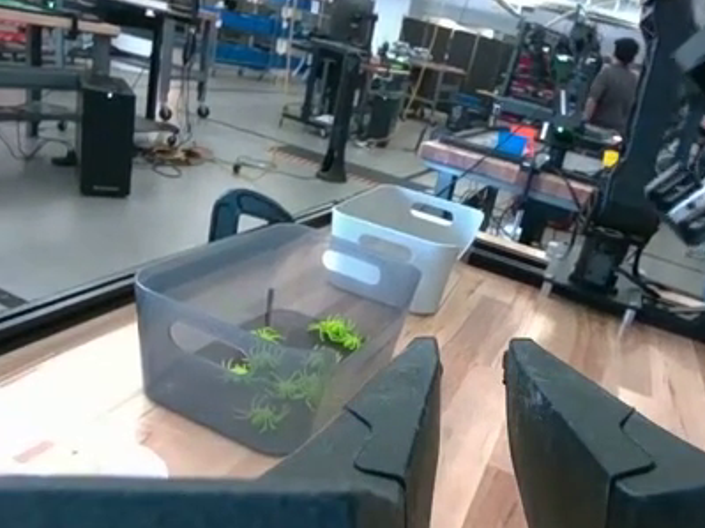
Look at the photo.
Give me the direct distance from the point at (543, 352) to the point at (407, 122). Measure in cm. 471.4cm
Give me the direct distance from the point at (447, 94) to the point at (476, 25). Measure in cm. 54.8cm
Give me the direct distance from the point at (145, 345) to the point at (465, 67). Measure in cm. 433.8cm
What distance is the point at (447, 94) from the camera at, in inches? 175.8in
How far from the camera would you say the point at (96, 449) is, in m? 0.346m
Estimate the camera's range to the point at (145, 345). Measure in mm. 379mm
